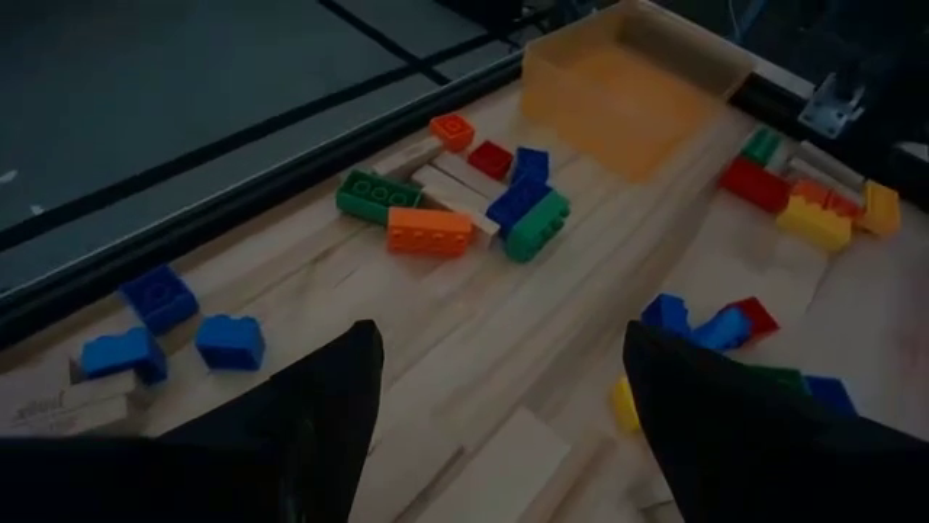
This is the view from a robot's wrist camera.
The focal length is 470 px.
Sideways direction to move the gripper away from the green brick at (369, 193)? Right
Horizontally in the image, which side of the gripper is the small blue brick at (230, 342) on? Left
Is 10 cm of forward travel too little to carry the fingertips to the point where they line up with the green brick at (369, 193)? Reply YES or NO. YES
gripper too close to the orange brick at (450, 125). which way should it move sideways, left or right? Right
